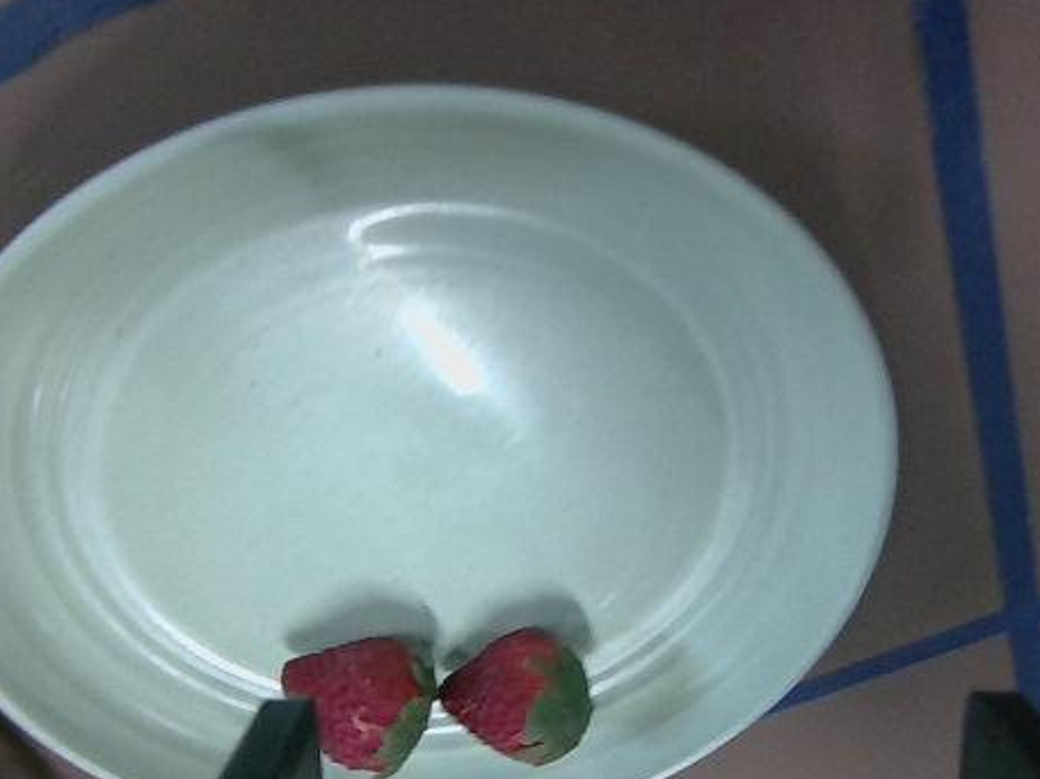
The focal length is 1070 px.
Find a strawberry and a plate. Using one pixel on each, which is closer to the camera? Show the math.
Strawberry: at (373, 686), depth ≈ 24.4 cm
Plate: at (444, 366), depth ≈ 21.4 cm
Comparison: 21.4 < 24.4
Answer: plate
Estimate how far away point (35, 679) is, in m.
0.23
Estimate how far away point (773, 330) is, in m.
0.21
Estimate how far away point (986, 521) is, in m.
0.27
